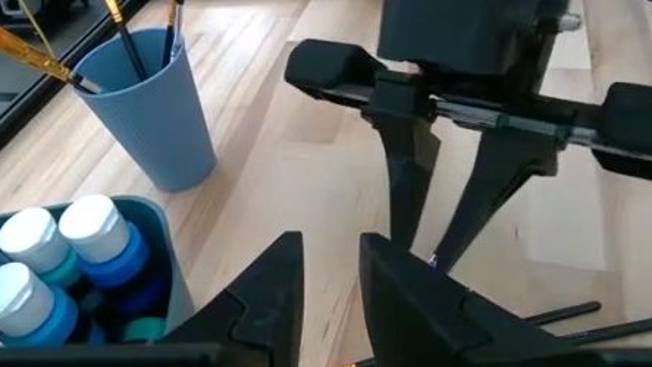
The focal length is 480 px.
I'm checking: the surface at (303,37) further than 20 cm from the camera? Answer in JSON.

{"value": true}

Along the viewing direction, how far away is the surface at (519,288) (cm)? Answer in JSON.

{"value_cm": 27.2}

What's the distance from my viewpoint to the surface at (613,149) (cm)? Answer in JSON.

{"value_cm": 19.1}

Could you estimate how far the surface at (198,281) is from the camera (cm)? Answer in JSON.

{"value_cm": 30.9}

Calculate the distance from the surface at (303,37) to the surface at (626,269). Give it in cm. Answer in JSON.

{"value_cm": 35.8}

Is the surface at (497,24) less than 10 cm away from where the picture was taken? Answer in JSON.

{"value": false}

